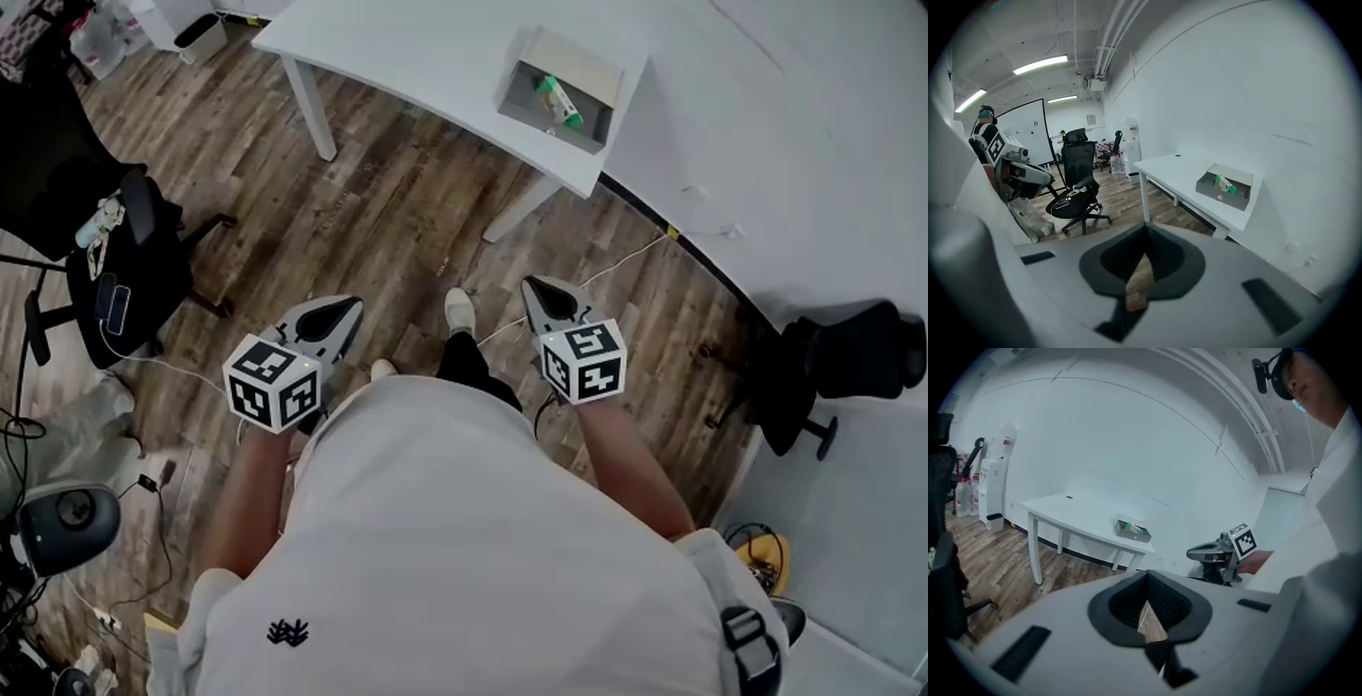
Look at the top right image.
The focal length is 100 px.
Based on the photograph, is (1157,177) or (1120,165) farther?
(1120,165)

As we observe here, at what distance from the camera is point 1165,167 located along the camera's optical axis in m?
0.772

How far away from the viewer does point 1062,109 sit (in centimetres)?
341.7

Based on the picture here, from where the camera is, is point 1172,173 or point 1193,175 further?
point 1172,173

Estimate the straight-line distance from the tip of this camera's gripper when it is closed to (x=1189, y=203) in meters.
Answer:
0.392

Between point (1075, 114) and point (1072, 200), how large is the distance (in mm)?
4836

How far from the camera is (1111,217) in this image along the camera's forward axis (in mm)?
1256

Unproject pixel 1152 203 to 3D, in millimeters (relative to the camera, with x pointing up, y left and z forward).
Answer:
(-455, -105, 1486)

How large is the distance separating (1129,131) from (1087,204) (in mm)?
1469

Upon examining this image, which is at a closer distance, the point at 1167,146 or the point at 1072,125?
the point at 1167,146

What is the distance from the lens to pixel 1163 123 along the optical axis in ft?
4.136

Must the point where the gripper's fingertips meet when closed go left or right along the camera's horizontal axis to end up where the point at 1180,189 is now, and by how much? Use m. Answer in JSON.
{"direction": "right", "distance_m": 0.180}

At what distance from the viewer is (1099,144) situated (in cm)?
296.9

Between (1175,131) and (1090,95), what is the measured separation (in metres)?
4.673

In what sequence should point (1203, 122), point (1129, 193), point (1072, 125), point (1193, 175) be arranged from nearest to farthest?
point (1193, 175) → point (1203, 122) → point (1129, 193) → point (1072, 125)

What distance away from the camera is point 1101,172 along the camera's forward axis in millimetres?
2731

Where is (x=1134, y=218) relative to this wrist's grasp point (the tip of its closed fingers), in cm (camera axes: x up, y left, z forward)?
(-53.5, 13.7, 112.7)

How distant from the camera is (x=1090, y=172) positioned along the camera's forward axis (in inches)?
42.93

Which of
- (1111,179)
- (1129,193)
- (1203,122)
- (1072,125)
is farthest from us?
(1072,125)

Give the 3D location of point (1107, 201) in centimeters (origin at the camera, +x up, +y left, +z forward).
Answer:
(-47.5, 62.6, 157.7)

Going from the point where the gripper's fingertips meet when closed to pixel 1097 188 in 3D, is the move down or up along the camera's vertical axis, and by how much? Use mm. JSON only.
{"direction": "down", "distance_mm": 143}

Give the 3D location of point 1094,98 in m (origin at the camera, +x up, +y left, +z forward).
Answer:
(3.542, 2.449, 3.954)

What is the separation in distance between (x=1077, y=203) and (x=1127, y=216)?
2.141 feet

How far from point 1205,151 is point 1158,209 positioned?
0.941 m

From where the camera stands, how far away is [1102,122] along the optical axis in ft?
14.837

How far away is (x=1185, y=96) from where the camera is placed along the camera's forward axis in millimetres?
860

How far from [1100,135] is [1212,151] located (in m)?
5.065
